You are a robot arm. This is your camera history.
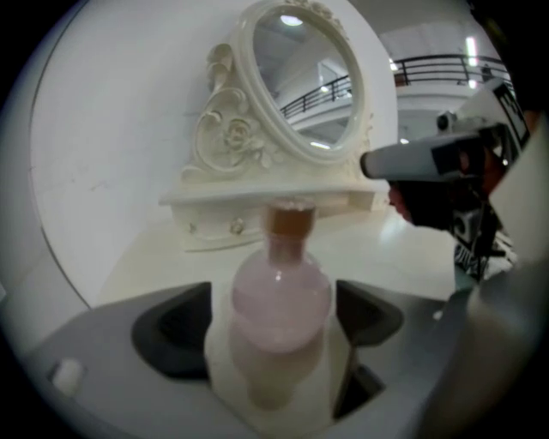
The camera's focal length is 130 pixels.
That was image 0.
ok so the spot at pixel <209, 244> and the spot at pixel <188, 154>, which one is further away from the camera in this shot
spot at pixel <188, 154>
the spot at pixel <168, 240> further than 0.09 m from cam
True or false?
true
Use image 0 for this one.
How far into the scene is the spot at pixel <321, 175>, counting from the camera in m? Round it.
0.37
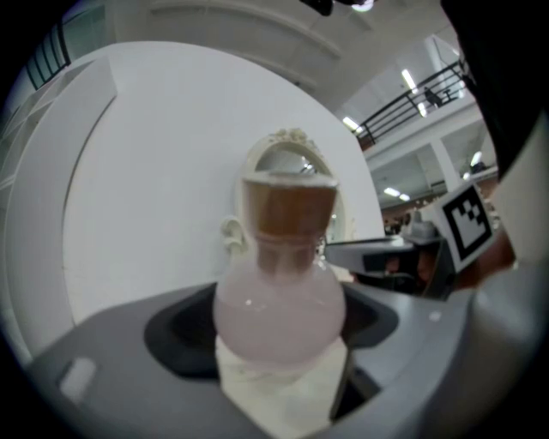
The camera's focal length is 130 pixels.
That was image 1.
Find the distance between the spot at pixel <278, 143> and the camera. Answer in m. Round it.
0.48
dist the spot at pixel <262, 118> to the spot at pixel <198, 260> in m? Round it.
0.68
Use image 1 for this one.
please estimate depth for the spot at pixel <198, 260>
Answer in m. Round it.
0.34
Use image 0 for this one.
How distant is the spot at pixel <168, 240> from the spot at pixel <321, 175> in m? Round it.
0.42
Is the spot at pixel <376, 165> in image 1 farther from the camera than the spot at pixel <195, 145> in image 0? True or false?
true
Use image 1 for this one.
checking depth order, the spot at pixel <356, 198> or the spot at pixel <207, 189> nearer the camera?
spot at pixel <207, 189>
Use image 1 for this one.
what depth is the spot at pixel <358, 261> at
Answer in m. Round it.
0.12
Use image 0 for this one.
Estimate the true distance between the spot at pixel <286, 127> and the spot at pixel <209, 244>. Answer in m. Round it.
0.29
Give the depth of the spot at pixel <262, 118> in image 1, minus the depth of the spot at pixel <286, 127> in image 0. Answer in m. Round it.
0.29
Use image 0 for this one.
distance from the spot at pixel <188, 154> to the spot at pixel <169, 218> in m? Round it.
0.16
